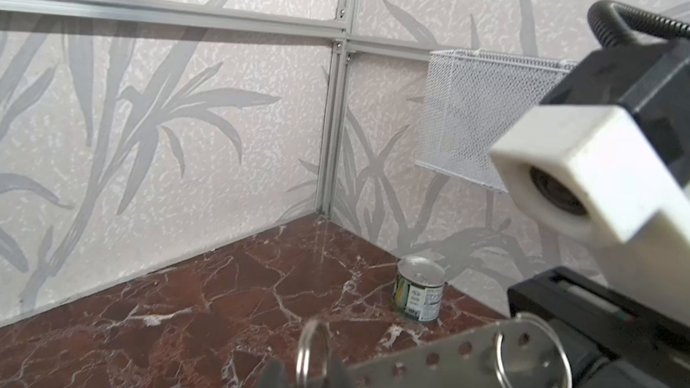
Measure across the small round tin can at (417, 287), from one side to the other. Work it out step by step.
Actual size ~ 7.0 cm
Edge pixels: (395, 284), (443, 292)
Size in the image = sqrt((443 - 395)**2 + (292 - 284)**2) = 49 px
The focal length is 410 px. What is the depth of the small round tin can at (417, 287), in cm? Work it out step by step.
Depth = focal length * actual size / size in the image = 410 * 7.0 / 49 = 58.6 cm
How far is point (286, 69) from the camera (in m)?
0.823
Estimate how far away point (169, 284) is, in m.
0.637
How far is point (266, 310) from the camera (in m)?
0.606
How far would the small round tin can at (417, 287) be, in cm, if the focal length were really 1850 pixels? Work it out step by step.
Depth = focal length * actual size / size in the image = 1850 * 7.0 / 49 = 264.3 cm
